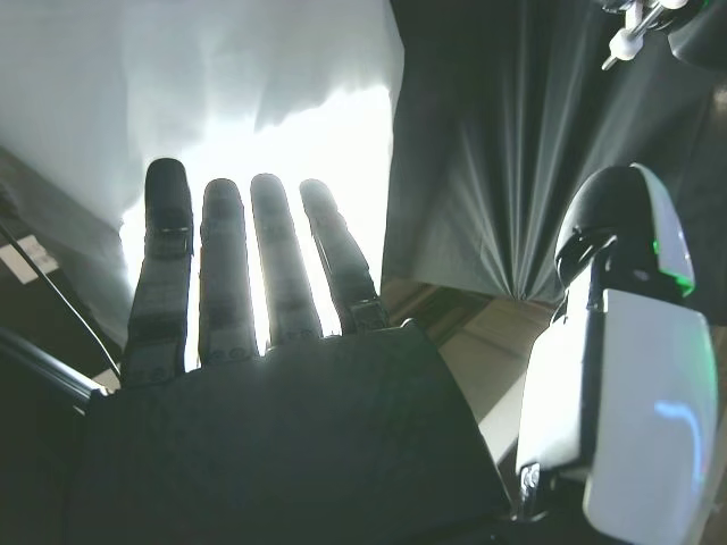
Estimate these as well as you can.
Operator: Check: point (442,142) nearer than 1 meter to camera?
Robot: No.
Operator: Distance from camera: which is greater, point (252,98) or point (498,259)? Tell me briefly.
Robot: Point (498,259) is farther.
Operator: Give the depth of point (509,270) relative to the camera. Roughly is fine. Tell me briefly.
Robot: Maybe 1.3 meters.
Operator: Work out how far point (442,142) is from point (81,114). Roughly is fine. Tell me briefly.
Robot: roughly 1.0 meters
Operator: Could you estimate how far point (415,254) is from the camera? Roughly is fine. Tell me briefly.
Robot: Roughly 1.5 meters.
